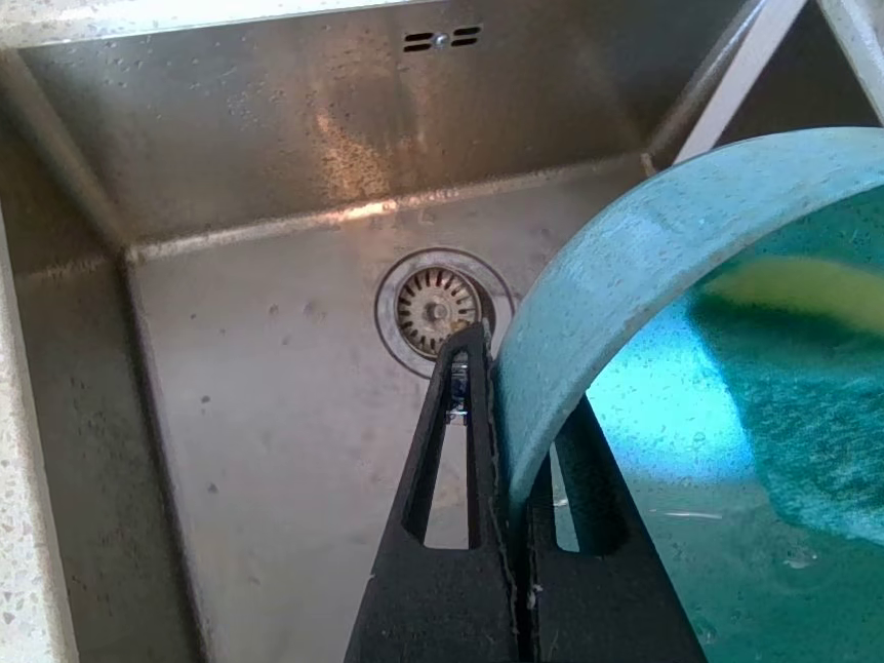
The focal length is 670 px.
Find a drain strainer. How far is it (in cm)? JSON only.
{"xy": [438, 294], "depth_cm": 55.4}
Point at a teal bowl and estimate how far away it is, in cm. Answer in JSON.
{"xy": [866, 637], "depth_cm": 15.1}
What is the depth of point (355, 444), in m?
0.515
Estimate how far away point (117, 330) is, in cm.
46.1
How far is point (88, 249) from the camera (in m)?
0.438
